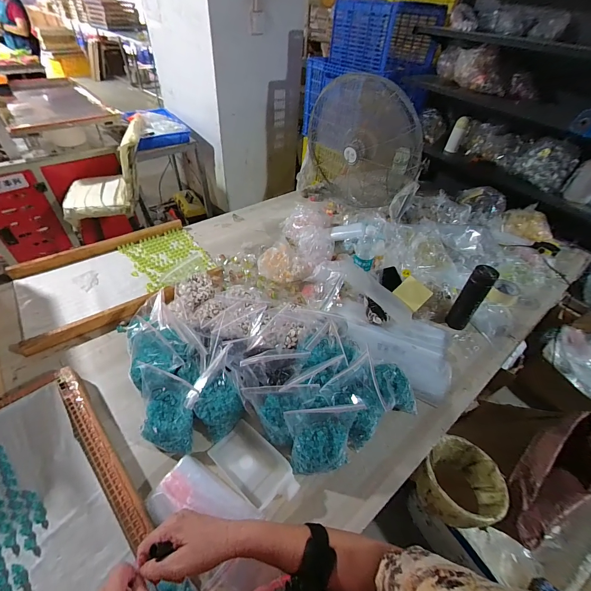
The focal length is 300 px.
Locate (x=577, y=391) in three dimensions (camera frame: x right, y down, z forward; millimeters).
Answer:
(1550, 530, 1662)

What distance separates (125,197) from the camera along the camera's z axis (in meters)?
1.435

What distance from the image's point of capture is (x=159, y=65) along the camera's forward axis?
6.180 ft

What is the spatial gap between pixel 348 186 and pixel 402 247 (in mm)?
463

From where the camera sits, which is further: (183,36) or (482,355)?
(183,36)

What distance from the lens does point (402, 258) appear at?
42.01 inches

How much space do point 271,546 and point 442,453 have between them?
0.599 m

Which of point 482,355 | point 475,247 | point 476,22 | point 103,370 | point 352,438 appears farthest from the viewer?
point 476,22

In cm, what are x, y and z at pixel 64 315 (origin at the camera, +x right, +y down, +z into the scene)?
(-70.0, 6.2, 91.5)

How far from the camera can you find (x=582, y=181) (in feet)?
3.445

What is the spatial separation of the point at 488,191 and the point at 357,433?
3.763ft

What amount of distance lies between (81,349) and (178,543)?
0.680 m

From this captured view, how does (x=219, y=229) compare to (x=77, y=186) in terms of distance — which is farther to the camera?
(x=77, y=186)

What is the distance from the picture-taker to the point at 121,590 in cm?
32.4

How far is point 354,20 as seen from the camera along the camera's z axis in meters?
1.409

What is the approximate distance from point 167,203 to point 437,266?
2.139 m

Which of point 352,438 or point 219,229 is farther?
point 219,229

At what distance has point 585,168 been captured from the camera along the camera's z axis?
1.030 metres

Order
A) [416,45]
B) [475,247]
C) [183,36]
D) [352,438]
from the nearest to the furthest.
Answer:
1. [352,438]
2. [475,247]
3. [416,45]
4. [183,36]

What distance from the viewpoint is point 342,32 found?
146.9 cm

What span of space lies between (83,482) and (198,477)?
205 millimetres

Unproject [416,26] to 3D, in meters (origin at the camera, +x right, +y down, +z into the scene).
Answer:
(0.570, -1.267, 1.426)

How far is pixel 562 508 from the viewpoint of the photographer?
0.819 m
